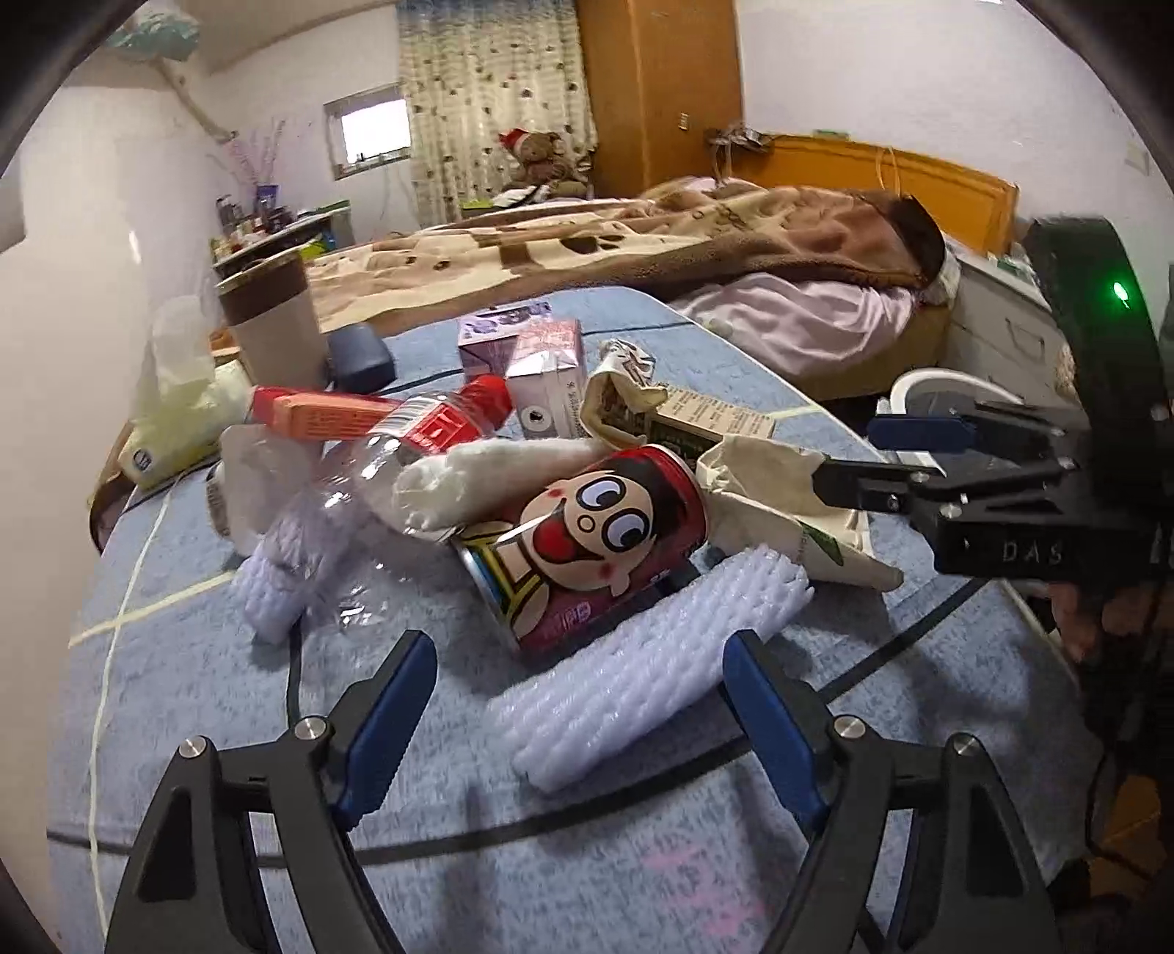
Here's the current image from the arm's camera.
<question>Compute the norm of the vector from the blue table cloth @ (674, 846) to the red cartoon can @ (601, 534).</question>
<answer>3.9 in.</answer>
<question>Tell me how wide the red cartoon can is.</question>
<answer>1.8 in.</answer>
